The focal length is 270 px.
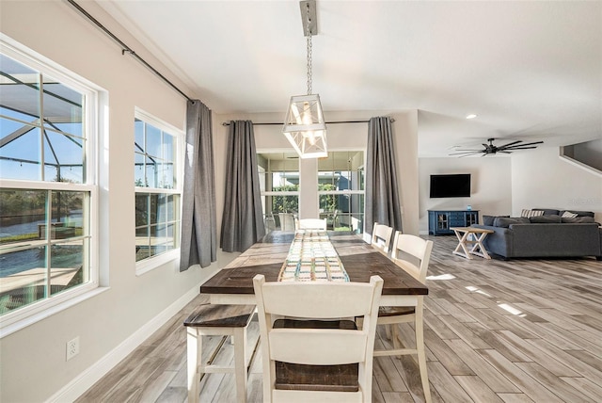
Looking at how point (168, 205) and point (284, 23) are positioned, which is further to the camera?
point (168, 205)

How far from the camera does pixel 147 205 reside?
2.56m

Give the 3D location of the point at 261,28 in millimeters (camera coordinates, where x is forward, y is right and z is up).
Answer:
(2080, -309, 1335)

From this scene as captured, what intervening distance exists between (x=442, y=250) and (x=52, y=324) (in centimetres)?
642

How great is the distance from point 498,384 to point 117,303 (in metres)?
2.60

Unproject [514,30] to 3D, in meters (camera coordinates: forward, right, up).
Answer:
(2.13, 1.70, 1.35)

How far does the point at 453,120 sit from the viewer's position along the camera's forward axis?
4.54m

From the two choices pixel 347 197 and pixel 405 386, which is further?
pixel 347 197

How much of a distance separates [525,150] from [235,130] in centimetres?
805

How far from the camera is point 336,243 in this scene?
2357 mm

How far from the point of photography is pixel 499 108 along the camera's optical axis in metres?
3.98

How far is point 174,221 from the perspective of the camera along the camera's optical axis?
310 cm

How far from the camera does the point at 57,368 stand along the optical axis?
148 centimetres

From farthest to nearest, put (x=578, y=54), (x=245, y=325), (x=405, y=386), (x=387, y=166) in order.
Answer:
(x=387, y=166)
(x=578, y=54)
(x=405, y=386)
(x=245, y=325)

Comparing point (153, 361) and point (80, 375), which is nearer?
point (80, 375)

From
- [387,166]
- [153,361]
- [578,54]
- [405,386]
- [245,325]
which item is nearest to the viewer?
[245,325]

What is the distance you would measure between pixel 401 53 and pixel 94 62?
2.41 metres

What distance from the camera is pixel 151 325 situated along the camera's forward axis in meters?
2.36

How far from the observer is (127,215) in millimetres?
2113

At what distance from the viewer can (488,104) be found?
382cm

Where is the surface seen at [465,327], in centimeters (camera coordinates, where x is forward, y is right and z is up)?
(241, 147, -113)

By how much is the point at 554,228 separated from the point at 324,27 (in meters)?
5.56

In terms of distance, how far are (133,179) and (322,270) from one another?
173cm
